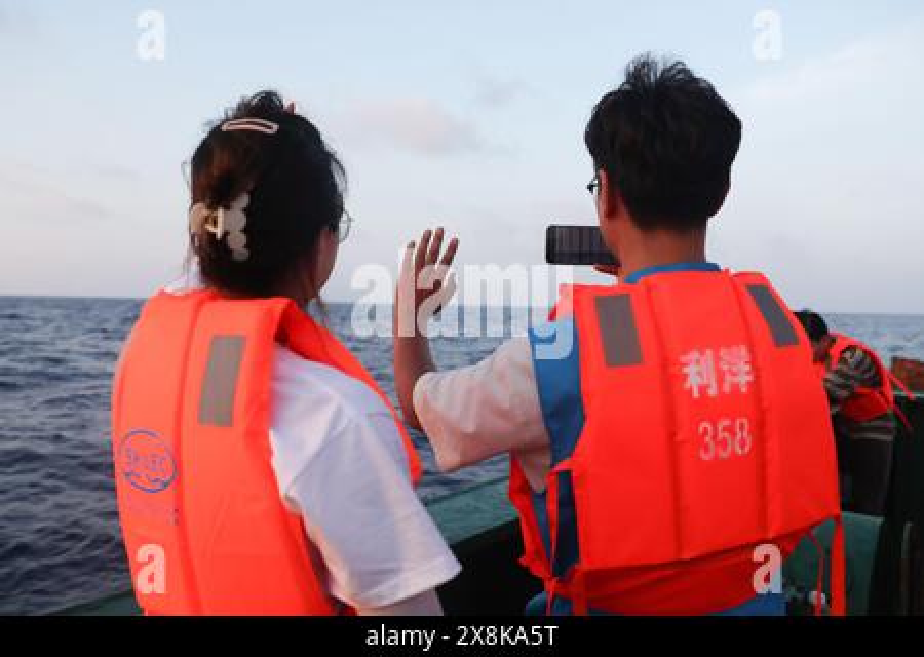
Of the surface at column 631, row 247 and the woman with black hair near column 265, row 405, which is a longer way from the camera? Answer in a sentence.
Looking at the surface at column 631, row 247 and the woman with black hair near column 265, row 405, the one further back is the surface at column 631, row 247.
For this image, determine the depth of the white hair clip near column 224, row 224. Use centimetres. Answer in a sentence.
The camera sees the white hair clip near column 224, row 224 at a depth of 113.3 cm.
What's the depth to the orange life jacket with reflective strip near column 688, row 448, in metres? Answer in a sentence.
The z-distance from the camera to the orange life jacket with reflective strip near column 688, row 448 is 1.271 m.
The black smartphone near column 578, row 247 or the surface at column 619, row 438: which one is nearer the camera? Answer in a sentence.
In the depth comparison of the black smartphone near column 578, row 247 and the surface at column 619, row 438, the closer one is the surface at column 619, row 438.
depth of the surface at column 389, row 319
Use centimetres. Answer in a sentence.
Looking through the camera, the surface at column 389, row 319 is about 144.9 cm away.
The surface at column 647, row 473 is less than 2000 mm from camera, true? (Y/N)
Y.
